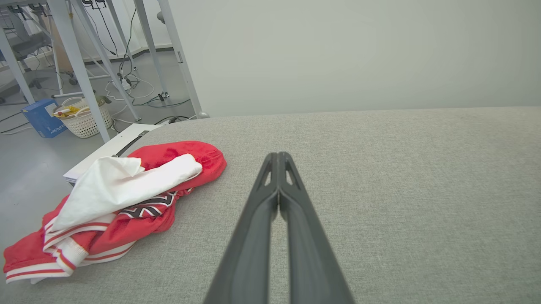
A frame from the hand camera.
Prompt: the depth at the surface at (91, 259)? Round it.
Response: 22 centimeters

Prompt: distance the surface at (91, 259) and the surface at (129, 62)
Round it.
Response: 276 centimeters

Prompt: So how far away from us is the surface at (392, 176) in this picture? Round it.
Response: 28 centimeters

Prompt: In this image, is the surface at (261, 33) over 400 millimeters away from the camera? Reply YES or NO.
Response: YES

